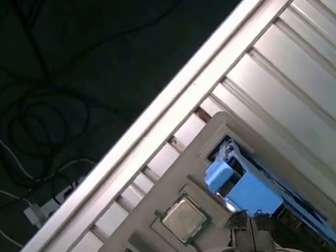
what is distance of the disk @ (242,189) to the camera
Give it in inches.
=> 7.8in
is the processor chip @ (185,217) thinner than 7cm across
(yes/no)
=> yes
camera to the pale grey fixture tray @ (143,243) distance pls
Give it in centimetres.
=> 34.0cm
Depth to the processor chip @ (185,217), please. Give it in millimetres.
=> 336mm
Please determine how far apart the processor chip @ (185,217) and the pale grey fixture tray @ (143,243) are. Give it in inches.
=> 1.9in
